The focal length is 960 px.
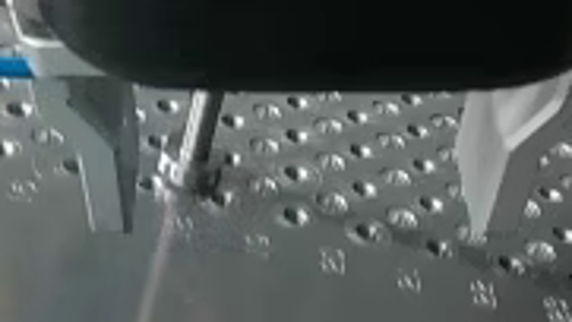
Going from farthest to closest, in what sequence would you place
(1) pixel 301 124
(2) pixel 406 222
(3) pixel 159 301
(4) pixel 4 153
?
(1) pixel 301 124, (2) pixel 406 222, (4) pixel 4 153, (3) pixel 159 301

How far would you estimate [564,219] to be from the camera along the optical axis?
0.956 feet

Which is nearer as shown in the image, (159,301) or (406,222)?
(159,301)

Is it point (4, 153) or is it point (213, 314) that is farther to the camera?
point (4, 153)

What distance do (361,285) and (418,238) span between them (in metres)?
0.030

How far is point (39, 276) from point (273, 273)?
0.057 metres

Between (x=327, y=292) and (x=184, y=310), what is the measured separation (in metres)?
0.038

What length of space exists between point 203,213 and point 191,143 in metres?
0.019

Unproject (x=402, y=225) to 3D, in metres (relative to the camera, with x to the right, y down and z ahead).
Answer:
(0.032, 0.018, 0.267)

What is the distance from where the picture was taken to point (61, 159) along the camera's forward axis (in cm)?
25.0

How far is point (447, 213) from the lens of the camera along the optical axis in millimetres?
277

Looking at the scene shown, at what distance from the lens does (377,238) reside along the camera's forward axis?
0.850 ft

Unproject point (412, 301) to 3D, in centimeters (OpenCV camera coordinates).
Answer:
(3.1, 3.5, 24.1)

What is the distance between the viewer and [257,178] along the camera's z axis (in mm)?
267

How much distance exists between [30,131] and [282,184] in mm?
71

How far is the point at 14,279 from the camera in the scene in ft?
0.689

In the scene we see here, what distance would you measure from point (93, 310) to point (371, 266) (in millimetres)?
75

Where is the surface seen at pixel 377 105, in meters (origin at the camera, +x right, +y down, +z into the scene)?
(0.030, -0.018, 0.320)

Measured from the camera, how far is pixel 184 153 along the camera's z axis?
0.832 ft

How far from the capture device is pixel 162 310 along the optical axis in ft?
0.705

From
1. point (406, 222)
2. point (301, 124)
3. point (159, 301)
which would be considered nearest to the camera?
point (159, 301)

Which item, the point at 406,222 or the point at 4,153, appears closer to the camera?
the point at 4,153

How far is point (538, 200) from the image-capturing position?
0.297 metres
